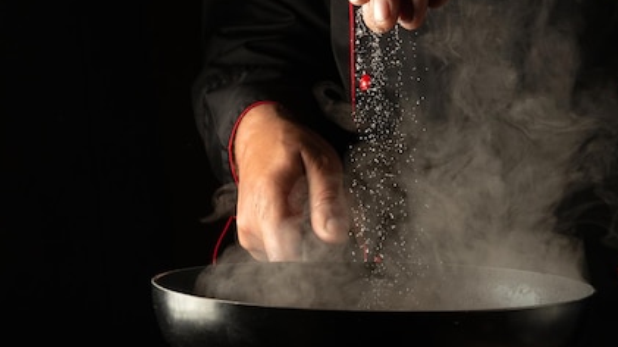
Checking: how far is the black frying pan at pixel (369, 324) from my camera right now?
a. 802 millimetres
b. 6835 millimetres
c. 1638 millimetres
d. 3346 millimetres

a

